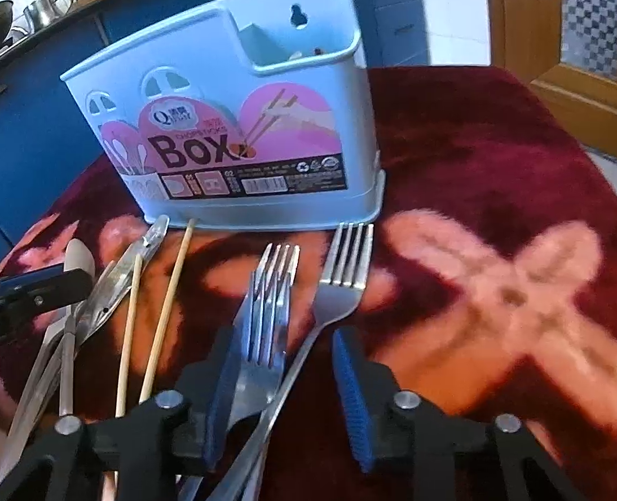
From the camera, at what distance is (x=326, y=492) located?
0.336 feet

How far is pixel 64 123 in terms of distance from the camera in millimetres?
503

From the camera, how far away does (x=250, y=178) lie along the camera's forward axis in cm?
19.5

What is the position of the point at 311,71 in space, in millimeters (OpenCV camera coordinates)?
(2, -81, 143)

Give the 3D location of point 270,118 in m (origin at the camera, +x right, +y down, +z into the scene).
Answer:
(-0.018, -0.066, 0.164)

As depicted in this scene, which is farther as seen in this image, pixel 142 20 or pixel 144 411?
pixel 142 20

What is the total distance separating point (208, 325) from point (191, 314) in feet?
0.048

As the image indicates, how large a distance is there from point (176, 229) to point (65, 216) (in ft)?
0.569

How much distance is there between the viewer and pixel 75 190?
1.146 ft

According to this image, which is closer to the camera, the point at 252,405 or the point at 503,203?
the point at 252,405

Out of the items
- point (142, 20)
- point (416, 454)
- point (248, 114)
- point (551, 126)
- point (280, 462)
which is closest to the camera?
point (416, 454)

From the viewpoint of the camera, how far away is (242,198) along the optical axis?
0.686 ft

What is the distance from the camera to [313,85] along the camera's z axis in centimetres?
14.8

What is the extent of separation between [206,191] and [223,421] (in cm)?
15.8

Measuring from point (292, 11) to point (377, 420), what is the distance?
8.09 inches

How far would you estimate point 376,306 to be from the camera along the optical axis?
6.25 inches

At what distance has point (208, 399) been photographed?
8.1cm

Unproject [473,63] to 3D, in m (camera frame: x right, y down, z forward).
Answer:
(0.718, -0.790, 1.201)

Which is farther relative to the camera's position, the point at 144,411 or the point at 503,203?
the point at 503,203

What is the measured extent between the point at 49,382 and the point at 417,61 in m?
1.544

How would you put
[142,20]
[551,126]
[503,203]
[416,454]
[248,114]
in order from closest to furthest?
[416,454] → [248,114] → [503,203] → [551,126] → [142,20]

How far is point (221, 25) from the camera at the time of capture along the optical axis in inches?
5.01

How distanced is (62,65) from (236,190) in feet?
1.842
